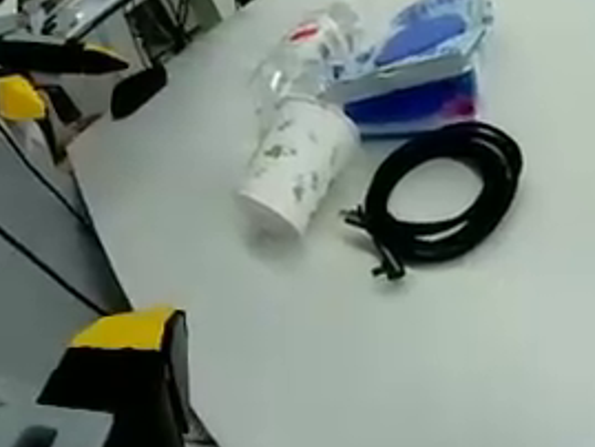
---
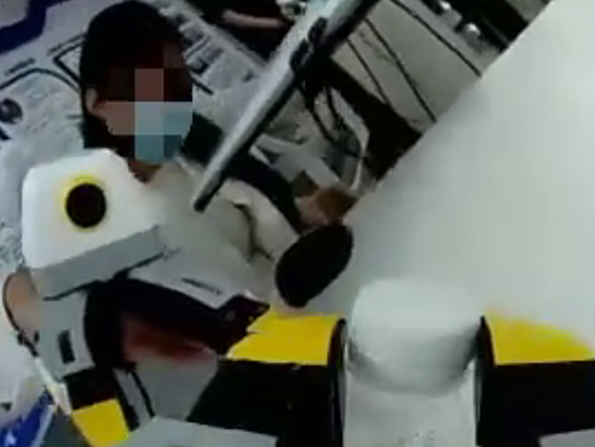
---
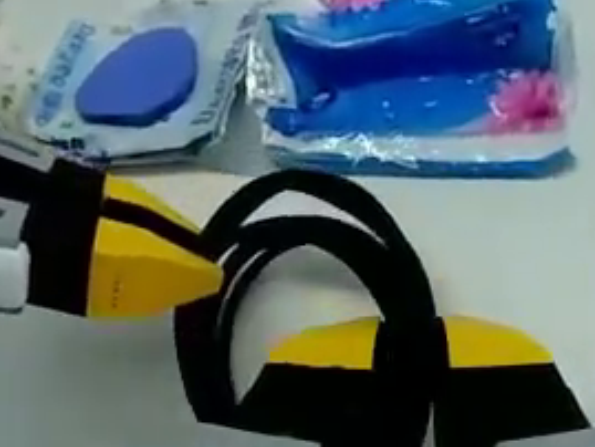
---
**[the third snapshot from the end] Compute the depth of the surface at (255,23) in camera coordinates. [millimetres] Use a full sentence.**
The distance from the camera to the surface at (255,23) is 646 mm.

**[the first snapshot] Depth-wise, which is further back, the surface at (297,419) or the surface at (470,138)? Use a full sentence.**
Between the surface at (297,419) and the surface at (470,138), the more distant from the lens is the surface at (470,138).

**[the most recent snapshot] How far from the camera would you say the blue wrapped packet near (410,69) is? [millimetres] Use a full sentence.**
From the lens, the blue wrapped packet near (410,69) is about 180 mm away.

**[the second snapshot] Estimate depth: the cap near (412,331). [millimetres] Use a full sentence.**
The cap near (412,331) is at a depth of 104 mm.

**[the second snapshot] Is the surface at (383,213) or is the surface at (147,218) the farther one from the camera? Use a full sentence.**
Of the two, the surface at (383,213) and the surface at (147,218), the farther is the surface at (383,213).

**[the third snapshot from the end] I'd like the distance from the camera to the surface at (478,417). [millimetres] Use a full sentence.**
The photo places the surface at (478,417) at a depth of 200 mm.

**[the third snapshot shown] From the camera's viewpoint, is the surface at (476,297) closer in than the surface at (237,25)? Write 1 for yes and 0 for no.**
1

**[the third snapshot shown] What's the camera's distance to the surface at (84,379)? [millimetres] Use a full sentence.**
The distance from the camera to the surface at (84,379) is 198 mm.

